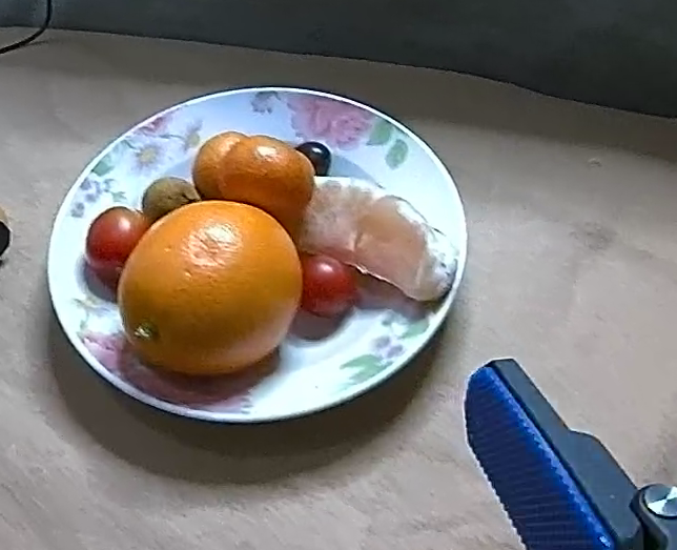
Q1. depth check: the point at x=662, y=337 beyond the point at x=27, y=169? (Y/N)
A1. N.

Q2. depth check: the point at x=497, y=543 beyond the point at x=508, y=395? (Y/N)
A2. Y.

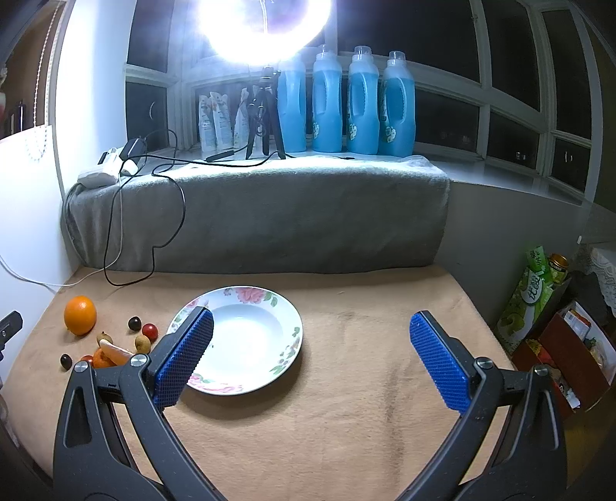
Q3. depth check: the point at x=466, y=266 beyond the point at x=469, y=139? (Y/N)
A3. N.

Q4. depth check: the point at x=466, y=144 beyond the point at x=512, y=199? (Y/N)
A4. Y.

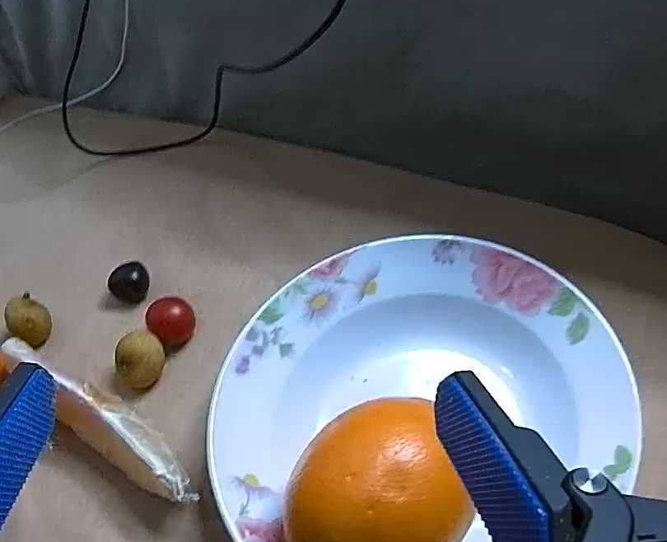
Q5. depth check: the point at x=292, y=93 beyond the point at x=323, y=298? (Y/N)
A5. Y.

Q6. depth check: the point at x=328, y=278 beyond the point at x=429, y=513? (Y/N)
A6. Y.

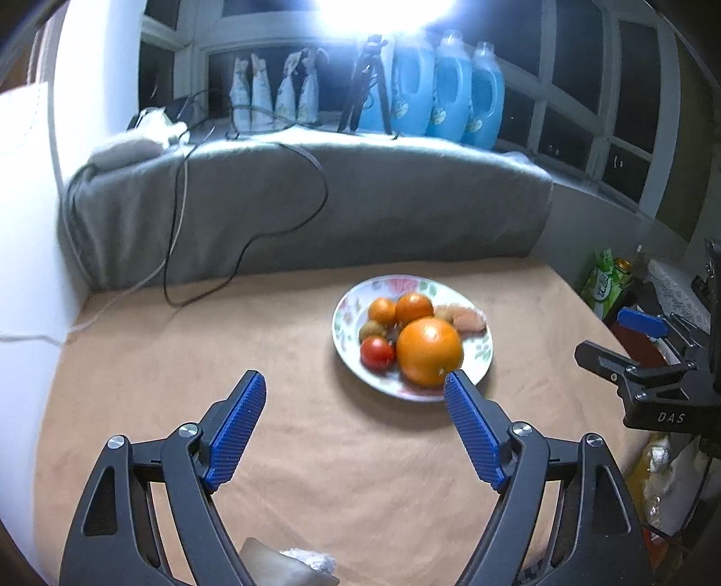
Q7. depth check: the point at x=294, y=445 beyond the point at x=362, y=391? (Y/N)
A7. N.

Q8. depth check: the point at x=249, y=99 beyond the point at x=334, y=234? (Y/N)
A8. Y.

